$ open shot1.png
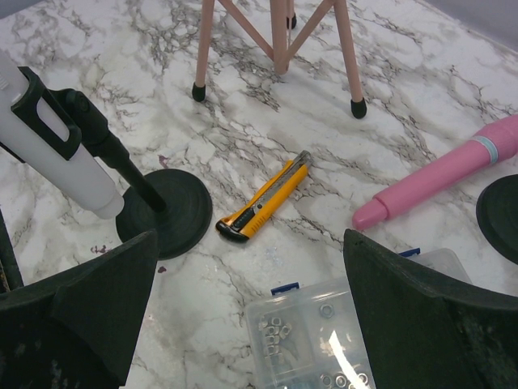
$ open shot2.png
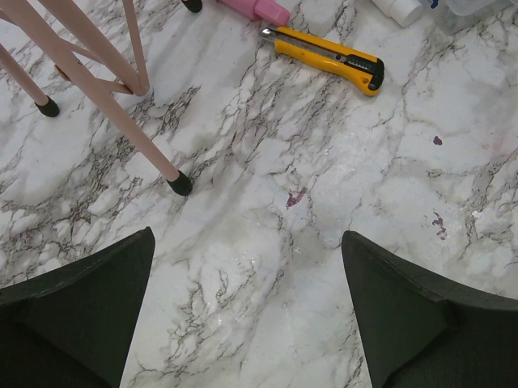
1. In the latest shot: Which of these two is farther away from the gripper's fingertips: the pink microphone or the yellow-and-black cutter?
the pink microphone
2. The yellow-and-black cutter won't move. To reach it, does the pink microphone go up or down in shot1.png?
down
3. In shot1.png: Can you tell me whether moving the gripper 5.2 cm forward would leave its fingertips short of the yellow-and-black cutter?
yes
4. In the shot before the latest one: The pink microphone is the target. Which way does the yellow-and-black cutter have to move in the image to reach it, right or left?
right
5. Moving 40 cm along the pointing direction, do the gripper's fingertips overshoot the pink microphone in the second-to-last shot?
yes
